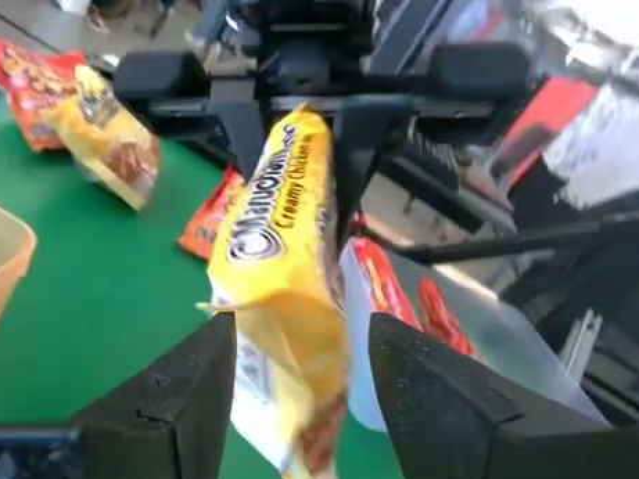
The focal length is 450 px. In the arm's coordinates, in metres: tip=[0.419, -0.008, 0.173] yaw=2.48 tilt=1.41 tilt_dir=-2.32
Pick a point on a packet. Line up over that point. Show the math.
Packet: at (286, 263)
Where the gripper would land: (293, 346)
Offset right in the picture ≈ -0.010 m
Offset up in the picture ≈ 0.013 m
Picture right, in the arm's axes = (cos(yaw), sin(yaw)) = (cos(2.48), sin(2.48)) = (-0.789, 0.614)
Picture up, in the arm's axes = (-sin(yaw), cos(yaw)) = (-0.614, -0.789)
Move = offset right * picture right + offset up * picture up = -0.010 * (-0.789, 0.614) + 0.013 * (-0.614, -0.789) = (0.000, -0.016) m
Target = tip + move = (0.419, -0.008) + (0.000, -0.016) = (0.419, -0.024) m
Length of the move = sqrt(0.000^2 + (-0.016)^2) = 0.016 m
Lined up to begin with (within 0.02 m)? 0.016 < 0.02, so yes
